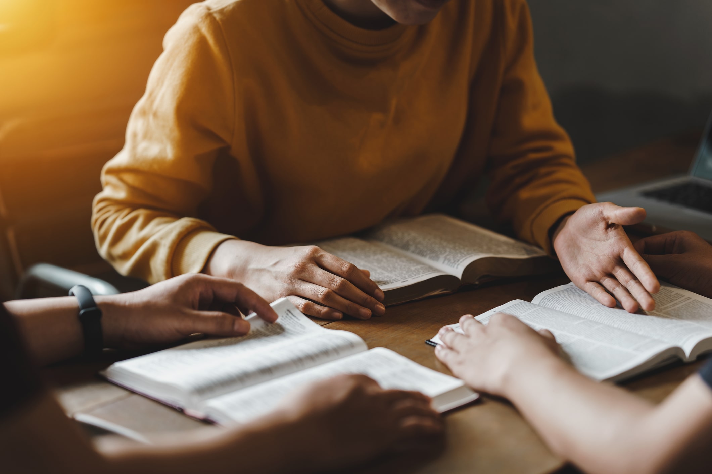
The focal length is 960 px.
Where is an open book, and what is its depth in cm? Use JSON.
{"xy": [273, 369], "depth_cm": 77.6}
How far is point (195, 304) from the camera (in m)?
0.864
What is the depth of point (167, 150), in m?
1.034
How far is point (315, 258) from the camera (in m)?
0.935
